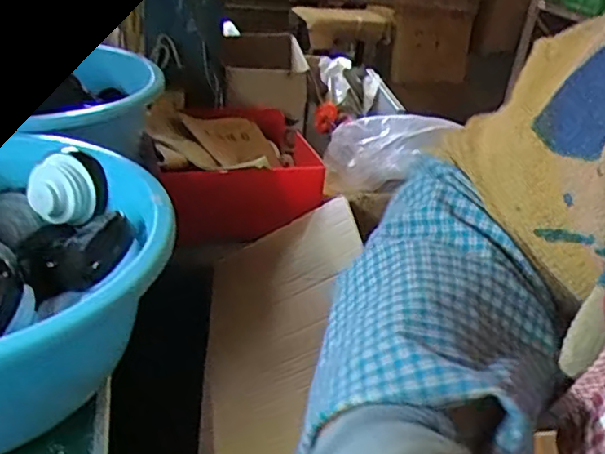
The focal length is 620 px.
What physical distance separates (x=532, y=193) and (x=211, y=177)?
2.229 feet

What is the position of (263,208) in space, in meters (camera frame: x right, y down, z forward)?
(-0.065, -0.031, 1.034)

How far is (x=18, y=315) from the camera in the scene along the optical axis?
19.32 inches

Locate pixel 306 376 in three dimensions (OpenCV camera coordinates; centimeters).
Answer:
(0.5, 15.1, 63.0)

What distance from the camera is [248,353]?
0.706 m

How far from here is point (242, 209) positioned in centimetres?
101.4

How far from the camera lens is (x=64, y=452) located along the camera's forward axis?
0.474 m

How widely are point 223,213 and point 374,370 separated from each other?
0.800 metres

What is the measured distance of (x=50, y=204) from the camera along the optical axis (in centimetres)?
58.1

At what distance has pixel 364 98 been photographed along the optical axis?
1.539 meters

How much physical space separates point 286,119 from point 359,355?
103.4 centimetres

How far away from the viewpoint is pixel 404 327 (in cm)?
23.7

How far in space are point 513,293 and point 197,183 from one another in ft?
2.280

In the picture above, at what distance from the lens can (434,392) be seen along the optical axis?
8.38 inches

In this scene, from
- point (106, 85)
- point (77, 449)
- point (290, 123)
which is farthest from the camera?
point (290, 123)

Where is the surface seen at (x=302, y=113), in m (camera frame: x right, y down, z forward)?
(0.001, -0.261, 1.426)

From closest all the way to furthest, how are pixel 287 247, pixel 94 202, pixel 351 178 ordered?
pixel 94 202 < pixel 287 247 < pixel 351 178

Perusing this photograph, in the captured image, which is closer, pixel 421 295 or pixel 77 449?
pixel 421 295

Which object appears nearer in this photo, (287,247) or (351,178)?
(287,247)

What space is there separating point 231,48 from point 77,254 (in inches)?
29.81

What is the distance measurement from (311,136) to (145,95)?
1.735 ft

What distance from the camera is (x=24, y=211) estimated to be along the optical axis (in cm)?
60.9
